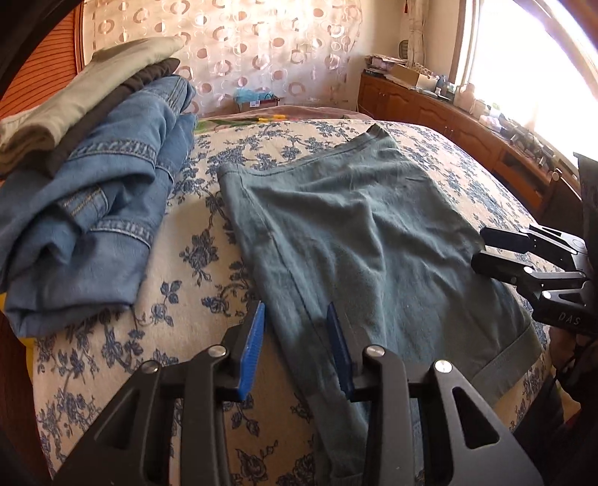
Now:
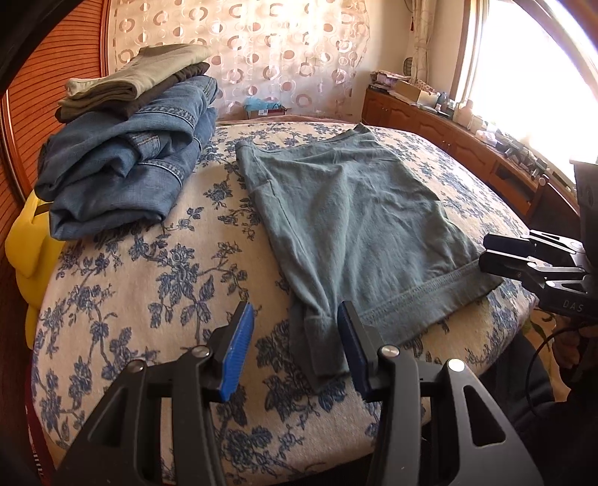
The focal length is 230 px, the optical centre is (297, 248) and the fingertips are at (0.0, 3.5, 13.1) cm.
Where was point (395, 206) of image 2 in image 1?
[435, 257]
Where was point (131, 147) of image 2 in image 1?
[66, 219]
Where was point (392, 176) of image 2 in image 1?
[426, 206]
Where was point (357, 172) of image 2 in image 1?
[383, 204]
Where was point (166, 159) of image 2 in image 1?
[122, 212]
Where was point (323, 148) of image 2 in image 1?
[334, 164]
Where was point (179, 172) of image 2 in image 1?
[142, 230]
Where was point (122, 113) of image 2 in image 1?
[46, 170]
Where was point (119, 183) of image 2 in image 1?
[66, 268]
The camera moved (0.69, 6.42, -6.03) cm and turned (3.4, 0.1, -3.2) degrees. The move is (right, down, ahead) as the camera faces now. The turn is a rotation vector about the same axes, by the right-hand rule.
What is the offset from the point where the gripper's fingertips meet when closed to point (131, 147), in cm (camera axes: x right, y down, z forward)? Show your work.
In image 1: (66, 219)
Lens distortion: too large to triangulate
Depth ≈ 14.0 cm
Right of the camera ≈ -13.8 cm
Down from the camera ≈ -8.3 cm
Offset = (right, down, depth) - fingertips = (-13.8, -8.3, 14.0) - (0.0, 3.5, 13.1) = (-13.8, -11.8, 0.9) cm
Between the fingers? no
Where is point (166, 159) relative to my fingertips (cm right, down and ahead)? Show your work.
In image 1: (122, 212)
Lens distortion: too large to triangulate
Depth ≈ 18.9 cm
Right of the camera ≈ -13.0 cm
Down from the camera ≈ -8.8 cm
Offset = (right, down, depth) - fingertips = (-13.0, -8.8, 18.9) - (0.0, 3.5, 13.1) = (-13.0, -12.3, 5.8) cm
Between the fingers? no
